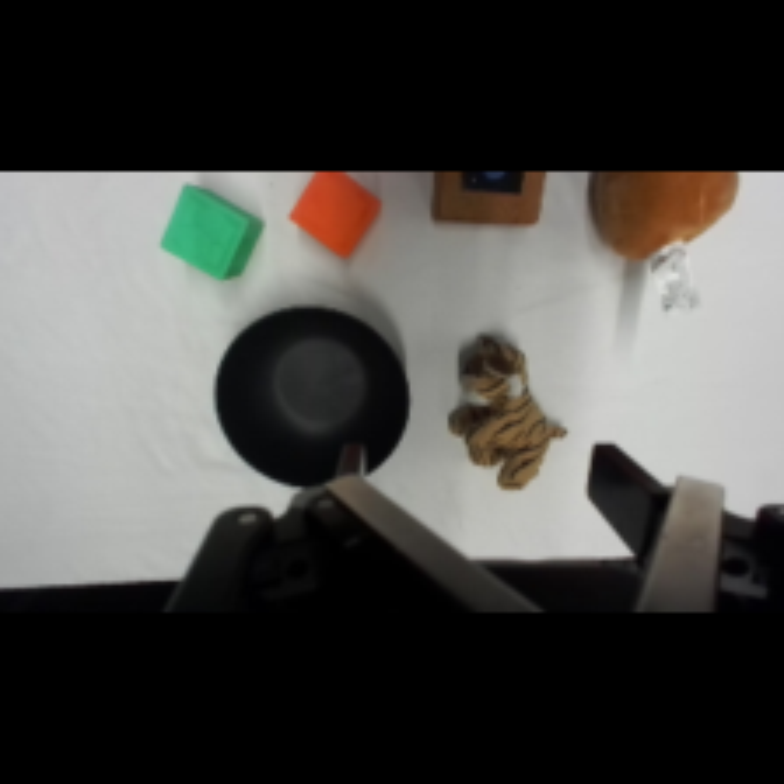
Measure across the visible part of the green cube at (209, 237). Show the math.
Physical size ≈ 5.4 cm
Edge pixels: (197, 263), (226, 204)
Size in pixels = √((226 − 197)² + (263 − 204)²) = 66 px
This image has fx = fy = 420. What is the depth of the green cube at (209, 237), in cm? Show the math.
Distance = focal length × physical size ÷ size in pixels = 420 × 5.4 ÷ 66 = 34.4 cm
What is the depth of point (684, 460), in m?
0.486
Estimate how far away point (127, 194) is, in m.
0.379
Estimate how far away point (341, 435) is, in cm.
45.2
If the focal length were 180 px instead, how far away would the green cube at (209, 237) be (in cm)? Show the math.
Distance = focal length × physical size ÷ size in pixels = 180 × 5.4 ÷ 66 = 14.7 cm
